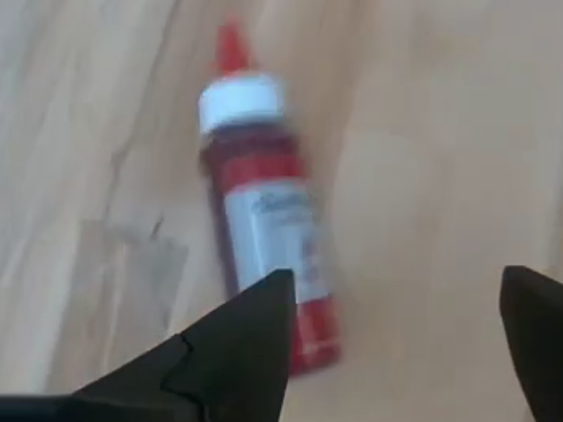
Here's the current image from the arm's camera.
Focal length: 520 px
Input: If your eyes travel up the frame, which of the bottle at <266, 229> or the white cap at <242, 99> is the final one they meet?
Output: the white cap
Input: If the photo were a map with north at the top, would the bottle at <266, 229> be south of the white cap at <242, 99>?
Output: yes
